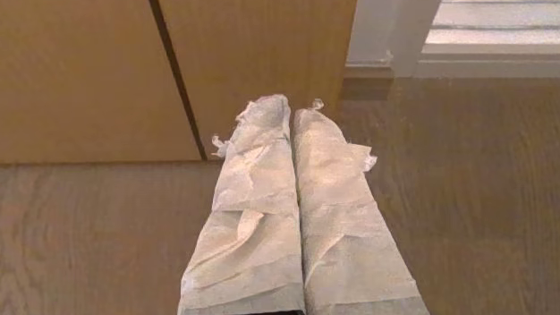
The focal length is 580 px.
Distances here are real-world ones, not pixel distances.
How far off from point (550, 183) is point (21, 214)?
25.84 inches

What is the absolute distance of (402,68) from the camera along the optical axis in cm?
77.0

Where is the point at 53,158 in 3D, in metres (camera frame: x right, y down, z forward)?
(-0.281, 0.002, 0.699)

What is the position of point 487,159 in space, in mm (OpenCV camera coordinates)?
(255, 2, 746)

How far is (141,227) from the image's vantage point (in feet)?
2.316

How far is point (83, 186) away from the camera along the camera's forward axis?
2.380ft

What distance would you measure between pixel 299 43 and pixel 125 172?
343 millimetres

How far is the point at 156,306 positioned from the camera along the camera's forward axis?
672mm

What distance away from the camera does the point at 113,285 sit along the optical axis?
0.681 m

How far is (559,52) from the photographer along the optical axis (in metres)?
0.752

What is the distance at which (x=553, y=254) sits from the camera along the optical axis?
703mm

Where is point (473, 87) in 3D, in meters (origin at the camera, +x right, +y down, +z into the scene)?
(0.251, -0.093, 0.784)

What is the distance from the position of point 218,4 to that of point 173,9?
0.035 meters

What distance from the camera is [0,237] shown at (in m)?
0.704

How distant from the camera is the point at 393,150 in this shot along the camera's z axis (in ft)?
2.455

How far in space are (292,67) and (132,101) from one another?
0.169m

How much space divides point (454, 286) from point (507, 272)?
6.4cm

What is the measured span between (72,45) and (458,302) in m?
0.500
